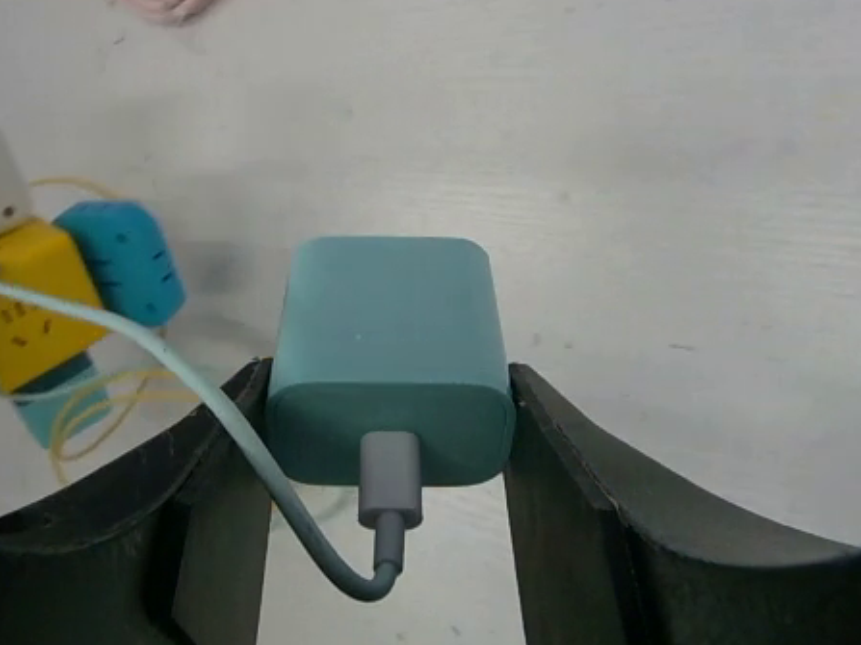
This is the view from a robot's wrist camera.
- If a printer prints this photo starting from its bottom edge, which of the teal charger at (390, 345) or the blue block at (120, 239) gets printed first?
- the teal charger
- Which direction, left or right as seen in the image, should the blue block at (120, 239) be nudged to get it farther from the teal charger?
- left
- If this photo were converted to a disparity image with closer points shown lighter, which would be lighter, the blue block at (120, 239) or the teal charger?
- the teal charger
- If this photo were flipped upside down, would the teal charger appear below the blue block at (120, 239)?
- no
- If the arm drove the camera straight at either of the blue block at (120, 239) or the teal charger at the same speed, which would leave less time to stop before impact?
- the teal charger
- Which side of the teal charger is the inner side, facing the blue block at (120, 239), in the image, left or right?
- left
